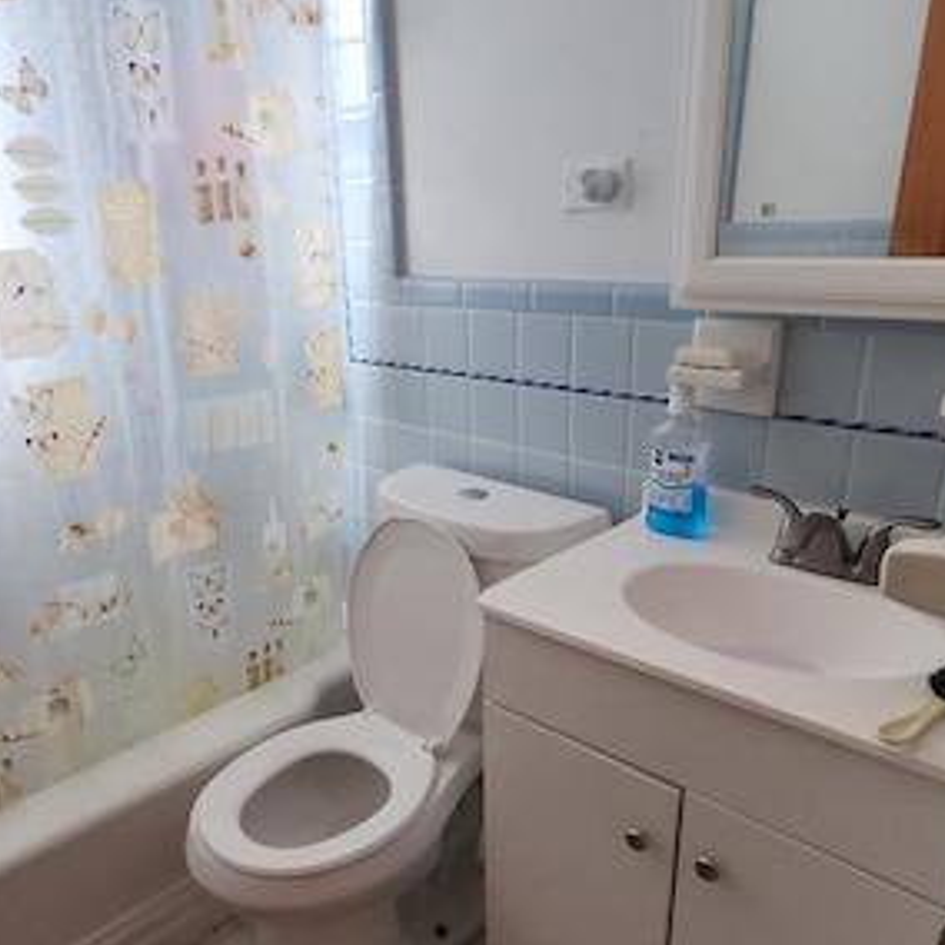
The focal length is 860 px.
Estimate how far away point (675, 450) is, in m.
1.271
